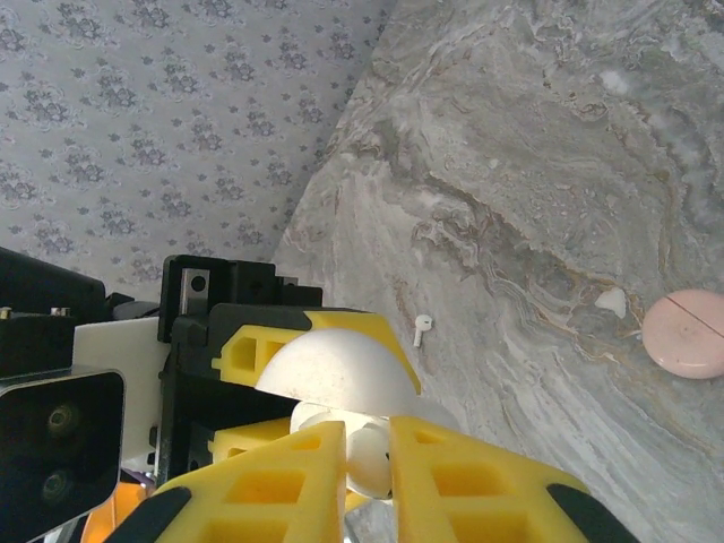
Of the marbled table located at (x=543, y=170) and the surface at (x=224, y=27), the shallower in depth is the marbled table located at (x=543, y=170).
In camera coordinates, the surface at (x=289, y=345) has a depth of 11.0 cm.
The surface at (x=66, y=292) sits 20.0 cm from the camera.
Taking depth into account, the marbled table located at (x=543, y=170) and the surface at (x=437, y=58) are 25.9 cm apart.
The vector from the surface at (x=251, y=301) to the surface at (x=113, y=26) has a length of 58.6 cm.
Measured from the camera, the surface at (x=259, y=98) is 69.1 cm away.
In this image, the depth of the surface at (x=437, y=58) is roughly 54.8 cm.
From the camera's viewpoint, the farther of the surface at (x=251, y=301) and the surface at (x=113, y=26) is the surface at (x=113, y=26).
